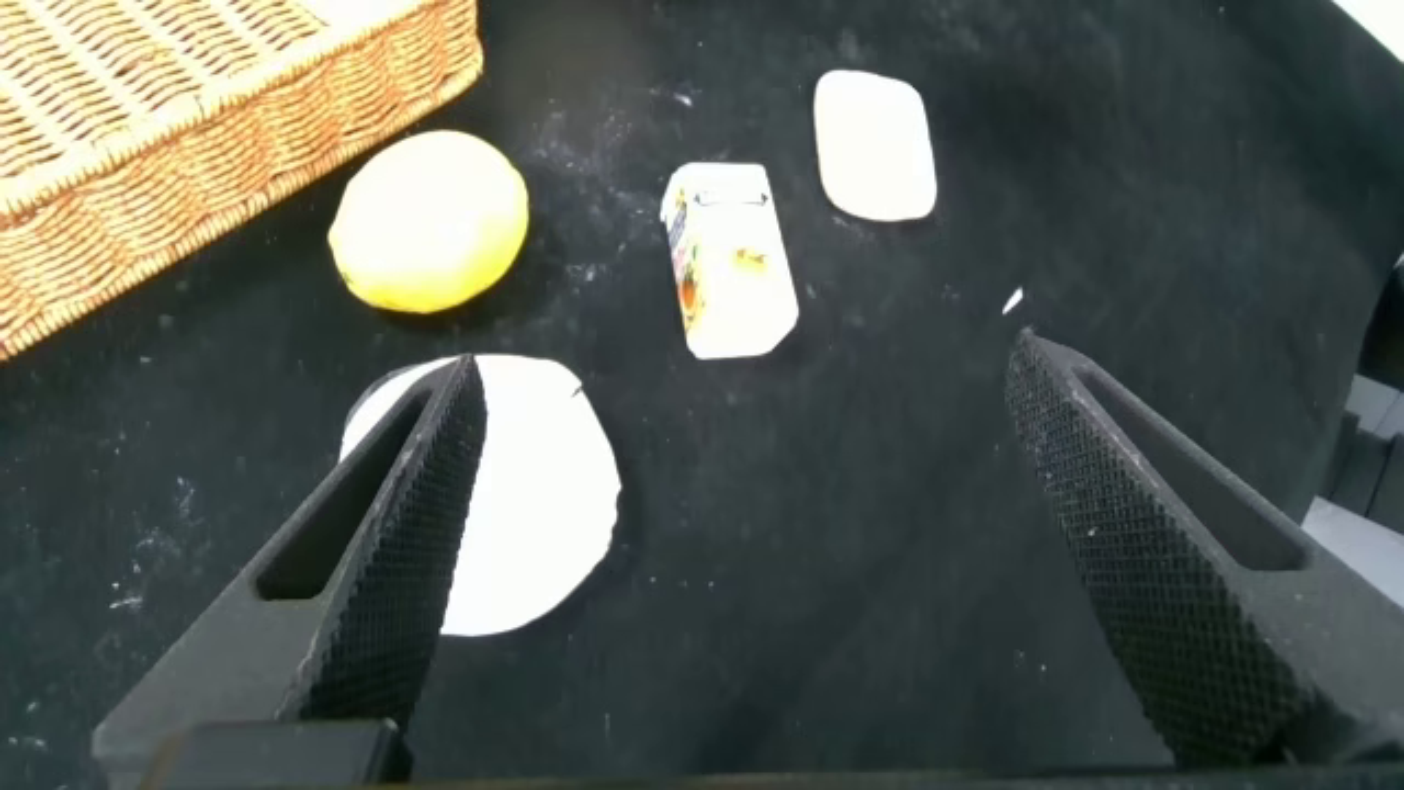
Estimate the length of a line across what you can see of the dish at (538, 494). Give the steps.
True size ~ 10.1 cm
Edges: (522, 625), (556, 364)
Size in the image = sqrt((556 - 522)**2 + (625 - 364)**2) = 263 px
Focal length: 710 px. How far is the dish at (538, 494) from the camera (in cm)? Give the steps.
Distance from the camera = focal length * true size / size in the image = 710 * 10.1 / 263 = 27.3 cm
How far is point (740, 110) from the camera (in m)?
0.39
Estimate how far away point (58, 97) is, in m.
0.29
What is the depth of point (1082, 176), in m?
0.44
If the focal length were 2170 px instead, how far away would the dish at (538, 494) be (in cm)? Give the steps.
Distance from the camera = focal length * true size / size in the image = 2170 * 10.1 / 263 = 83.3 cm
